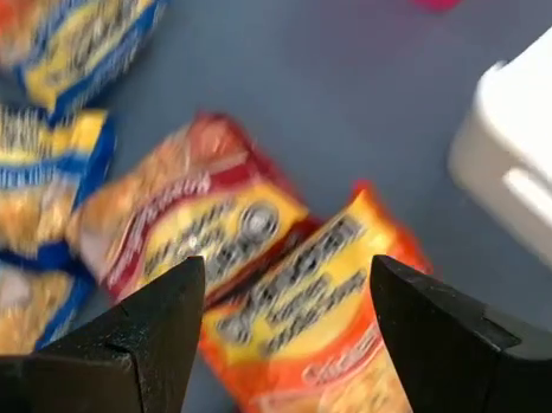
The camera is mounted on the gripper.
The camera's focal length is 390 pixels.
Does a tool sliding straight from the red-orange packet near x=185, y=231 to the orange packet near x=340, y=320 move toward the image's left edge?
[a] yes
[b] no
b
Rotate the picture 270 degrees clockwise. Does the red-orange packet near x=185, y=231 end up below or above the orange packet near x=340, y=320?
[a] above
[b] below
b
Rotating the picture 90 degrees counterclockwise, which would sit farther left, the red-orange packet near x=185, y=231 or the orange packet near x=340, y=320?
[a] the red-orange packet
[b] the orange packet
a
